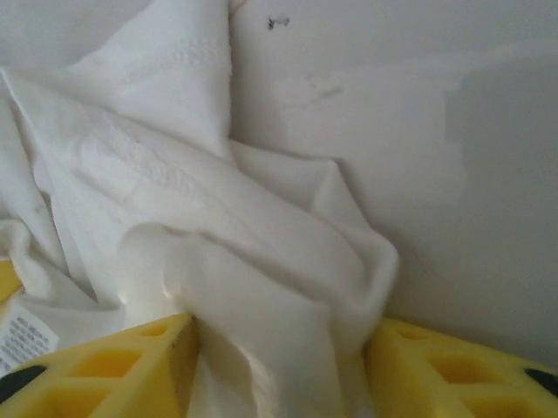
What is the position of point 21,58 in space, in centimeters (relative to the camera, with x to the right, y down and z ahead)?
(-12.3, -7.2, 16.3)

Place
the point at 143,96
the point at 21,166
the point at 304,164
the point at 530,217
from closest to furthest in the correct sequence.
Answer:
the point at 530,217 < the point at 304,164 < the point at 143,96 < the point at 21,166

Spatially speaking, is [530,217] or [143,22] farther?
[143,22]

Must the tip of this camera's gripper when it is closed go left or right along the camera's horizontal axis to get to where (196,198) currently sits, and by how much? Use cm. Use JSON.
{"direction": "left", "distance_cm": 2.4}

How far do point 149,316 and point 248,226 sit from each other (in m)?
0.043

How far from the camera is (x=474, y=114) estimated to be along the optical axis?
7.3cm

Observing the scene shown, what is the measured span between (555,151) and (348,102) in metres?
0.045

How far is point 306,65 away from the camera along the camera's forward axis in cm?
9.0

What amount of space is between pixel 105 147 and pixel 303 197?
0.231 ft

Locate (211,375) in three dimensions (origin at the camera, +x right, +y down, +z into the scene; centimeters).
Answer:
(-1.8, 4.4, 9.1)

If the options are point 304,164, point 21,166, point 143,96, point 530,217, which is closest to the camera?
point 530,217

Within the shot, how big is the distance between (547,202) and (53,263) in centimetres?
21.1

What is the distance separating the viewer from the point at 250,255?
0.289 feet

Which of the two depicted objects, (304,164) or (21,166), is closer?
(304,164)

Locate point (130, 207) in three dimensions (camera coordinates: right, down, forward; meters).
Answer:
(-0.049, 0.000, 0.115)

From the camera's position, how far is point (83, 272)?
0.167 m

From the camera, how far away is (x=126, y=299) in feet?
0.350

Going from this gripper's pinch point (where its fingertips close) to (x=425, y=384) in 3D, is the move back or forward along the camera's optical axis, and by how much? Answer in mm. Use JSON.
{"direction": "back", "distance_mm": 35}

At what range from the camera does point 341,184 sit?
3.59 inches

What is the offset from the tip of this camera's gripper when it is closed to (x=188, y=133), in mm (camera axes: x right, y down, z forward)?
(-30, -58, 17)

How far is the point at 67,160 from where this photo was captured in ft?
0.412

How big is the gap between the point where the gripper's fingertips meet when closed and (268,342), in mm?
16

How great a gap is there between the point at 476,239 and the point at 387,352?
1.28 inches

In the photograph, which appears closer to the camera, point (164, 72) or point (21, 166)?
point (164, 72)

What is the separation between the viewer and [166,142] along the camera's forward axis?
10.7 cm

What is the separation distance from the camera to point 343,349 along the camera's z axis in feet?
0.269

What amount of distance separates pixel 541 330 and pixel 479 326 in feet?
0.039
